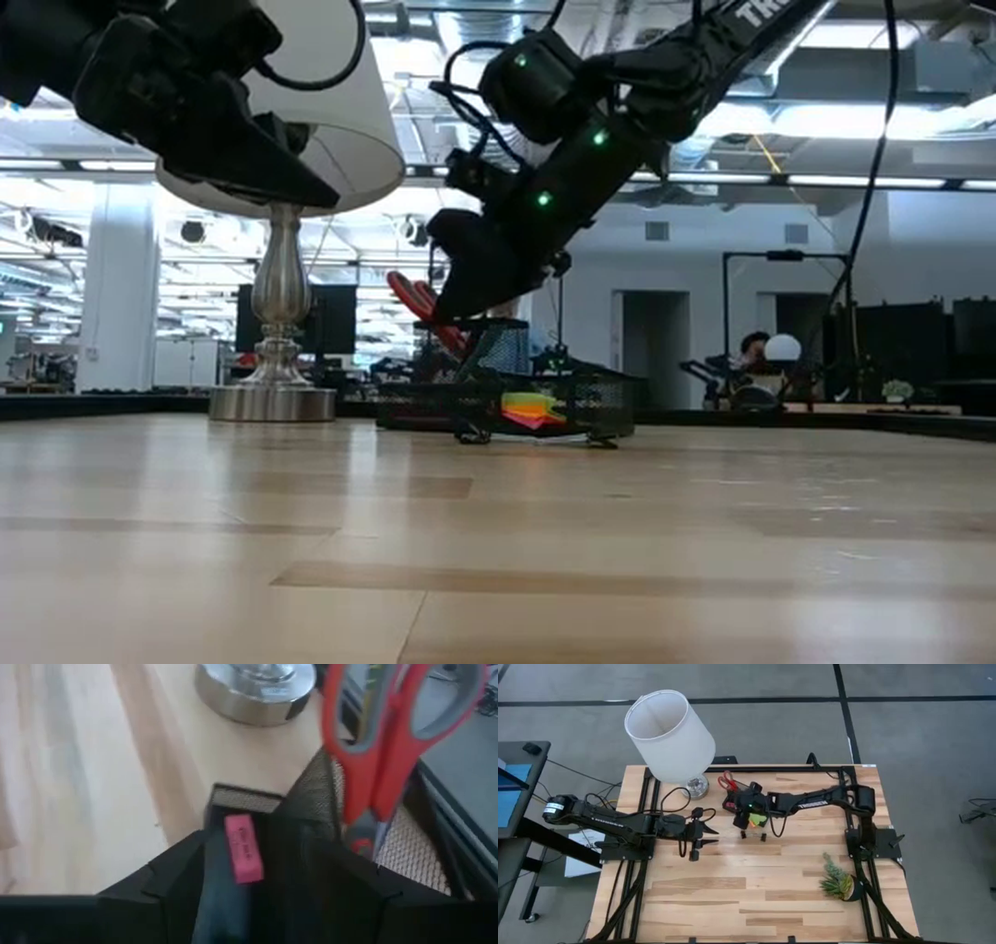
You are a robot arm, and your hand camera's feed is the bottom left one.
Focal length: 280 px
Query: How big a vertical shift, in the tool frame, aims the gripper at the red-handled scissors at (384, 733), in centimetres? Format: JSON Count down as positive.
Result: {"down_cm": -3.6}
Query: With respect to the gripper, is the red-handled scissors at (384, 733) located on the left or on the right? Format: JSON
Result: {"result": "right"}
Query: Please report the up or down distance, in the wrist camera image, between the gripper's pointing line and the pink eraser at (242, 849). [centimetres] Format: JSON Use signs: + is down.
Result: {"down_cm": 5.1}
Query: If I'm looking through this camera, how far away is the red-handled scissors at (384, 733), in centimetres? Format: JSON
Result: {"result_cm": 13.4}
